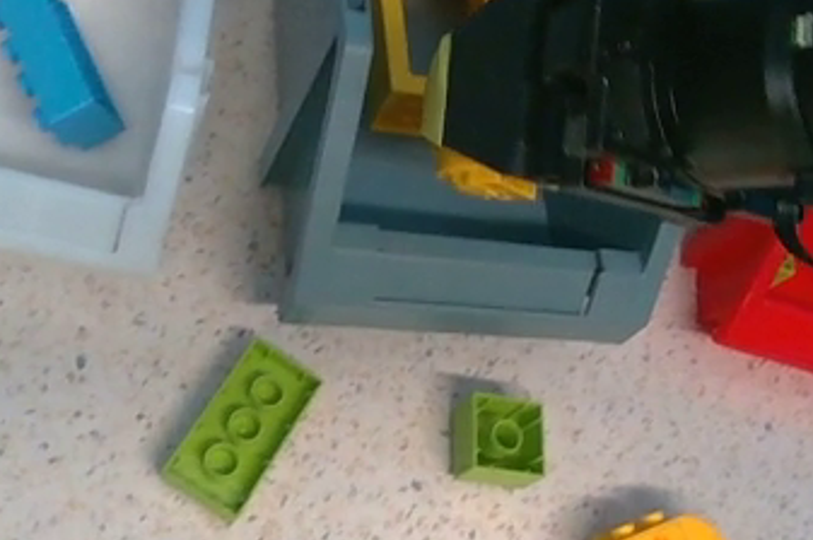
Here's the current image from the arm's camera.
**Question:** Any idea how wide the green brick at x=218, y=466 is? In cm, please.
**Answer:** About 3.0 centimeters

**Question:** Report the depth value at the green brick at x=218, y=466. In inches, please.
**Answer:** About 13.4 inches

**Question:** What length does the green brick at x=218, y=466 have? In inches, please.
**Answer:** About 2.5 inches

